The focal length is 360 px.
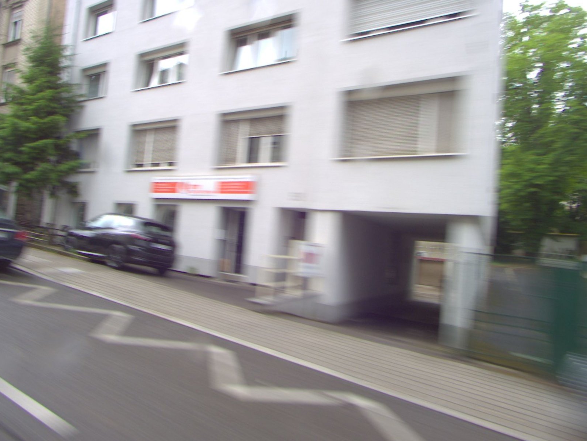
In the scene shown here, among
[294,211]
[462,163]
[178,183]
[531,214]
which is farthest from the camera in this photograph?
[531,214]

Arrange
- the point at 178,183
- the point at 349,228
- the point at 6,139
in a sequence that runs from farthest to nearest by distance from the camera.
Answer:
the point at 6,139, the point at 178,183, the point at 349,228

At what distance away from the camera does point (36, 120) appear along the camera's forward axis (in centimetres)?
1414

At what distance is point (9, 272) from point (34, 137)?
9.67 m

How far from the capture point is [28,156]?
549 inches

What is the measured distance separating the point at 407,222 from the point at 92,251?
9912mm

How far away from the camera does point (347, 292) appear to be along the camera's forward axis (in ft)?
36.3

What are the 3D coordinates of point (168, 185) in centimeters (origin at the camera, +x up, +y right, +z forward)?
(124, -464, 1321)

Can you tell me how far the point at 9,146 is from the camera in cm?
1419

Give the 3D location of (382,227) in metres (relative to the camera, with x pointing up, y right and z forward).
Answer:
(-0.27, 3.42, 14.15)

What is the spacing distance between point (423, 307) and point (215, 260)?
389 inches

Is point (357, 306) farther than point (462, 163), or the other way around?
point (357, 306)

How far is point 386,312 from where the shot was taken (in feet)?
44.4

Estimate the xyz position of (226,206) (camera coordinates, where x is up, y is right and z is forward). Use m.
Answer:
(0.44, -2.25, 12.10)

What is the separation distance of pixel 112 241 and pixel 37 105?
8567 mm

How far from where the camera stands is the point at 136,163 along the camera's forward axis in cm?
1476

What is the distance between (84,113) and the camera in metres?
16.2

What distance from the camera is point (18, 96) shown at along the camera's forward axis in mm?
14796

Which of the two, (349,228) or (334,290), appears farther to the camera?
(349,228)

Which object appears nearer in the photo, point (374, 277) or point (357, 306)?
point (357, 306)

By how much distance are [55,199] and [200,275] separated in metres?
9.14

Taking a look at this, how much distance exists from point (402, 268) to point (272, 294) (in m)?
9.85

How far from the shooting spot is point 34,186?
13.9 m
